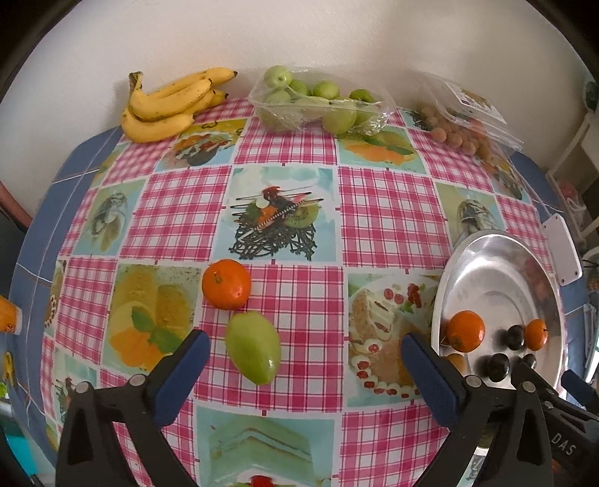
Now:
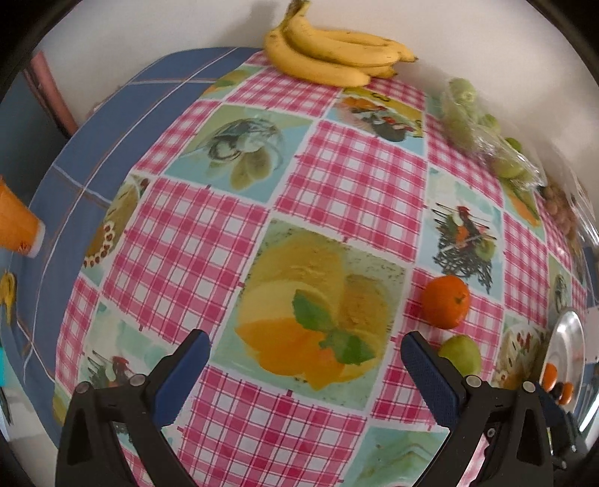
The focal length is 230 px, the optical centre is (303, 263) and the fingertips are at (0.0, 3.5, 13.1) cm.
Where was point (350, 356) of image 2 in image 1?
[167, 347]
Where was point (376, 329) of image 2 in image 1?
[181, 323]
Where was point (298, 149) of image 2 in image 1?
[135, 207]
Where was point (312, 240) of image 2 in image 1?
[137, 270]
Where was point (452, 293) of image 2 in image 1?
[211, 275]
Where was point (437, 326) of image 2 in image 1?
[230, 309]
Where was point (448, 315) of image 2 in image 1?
[212, 297]
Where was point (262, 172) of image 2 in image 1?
[116, 234]
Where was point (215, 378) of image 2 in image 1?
[105, 376]
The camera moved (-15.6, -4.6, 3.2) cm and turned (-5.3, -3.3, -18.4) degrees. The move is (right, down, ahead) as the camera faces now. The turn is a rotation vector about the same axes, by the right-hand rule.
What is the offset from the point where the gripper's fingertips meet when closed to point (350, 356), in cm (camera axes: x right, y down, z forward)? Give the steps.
Match in image 1: (167, 347)
Lens distortion: too large to triangulate
Estimated depth ≈ 14.6 cm
Right of the camera ≈ 3.2 cm
Down from the camera ≈ 6.3 cm
From the fingertips = (right, down, depth) − fingertips = (3.2, 6.3, 14.6) − (0.0, 3.5, 13.1) = (3.2, 2.8, 1.5) cm
Would closing now pinch that exact spot? no
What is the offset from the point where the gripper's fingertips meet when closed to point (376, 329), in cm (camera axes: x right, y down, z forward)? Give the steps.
Match in image 1: (181, 323)
Lens distortion: too large to triangulate
Estimated depth ≈ 15.3 cm
Right of the camera ≈ 5.2 cm
Down from the camera ≈ 4.7 cm
From the fingertips = (right, down, depth) − fingertips = (5.2, 4.7, 15.3) − (0.0, 3.5, 13.1) = (5.2, 1.2, 2.2) cm
Would closing now pinch that exact spot? no
